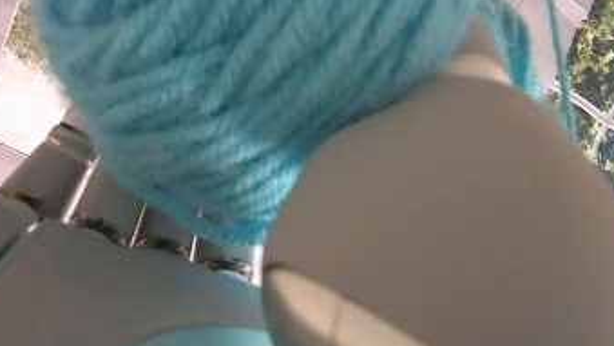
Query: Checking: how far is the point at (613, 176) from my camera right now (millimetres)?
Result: The camera is 775 millimetres from the point at (613, 176).
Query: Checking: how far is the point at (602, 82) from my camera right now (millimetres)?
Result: The camera is 734 millimetres from the point at (602, 82).
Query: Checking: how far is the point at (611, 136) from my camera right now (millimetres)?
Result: The camera is 759 millimetres from the point at (611, 136).
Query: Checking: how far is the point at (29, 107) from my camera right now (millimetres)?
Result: The camera is 444 millimetres from the point at (29, 107).
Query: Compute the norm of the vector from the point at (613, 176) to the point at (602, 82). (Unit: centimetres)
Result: ~14.3 centimetres
